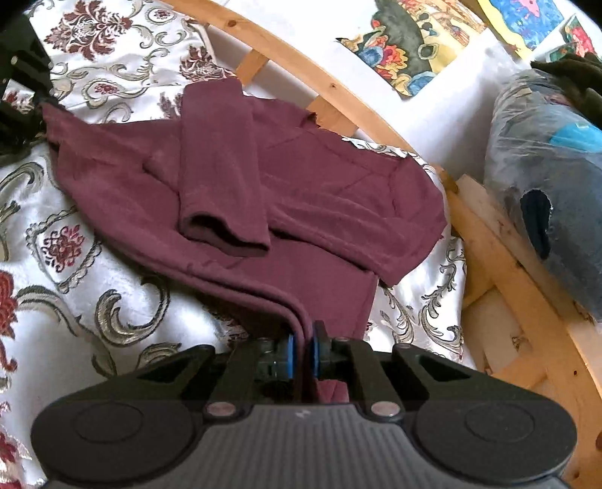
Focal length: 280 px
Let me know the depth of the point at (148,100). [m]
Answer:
0.294
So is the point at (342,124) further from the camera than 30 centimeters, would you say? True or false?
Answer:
True.
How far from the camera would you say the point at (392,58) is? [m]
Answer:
0.535
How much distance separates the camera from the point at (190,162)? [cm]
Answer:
27.3
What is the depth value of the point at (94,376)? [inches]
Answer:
3.9
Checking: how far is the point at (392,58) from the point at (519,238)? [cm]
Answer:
51.3
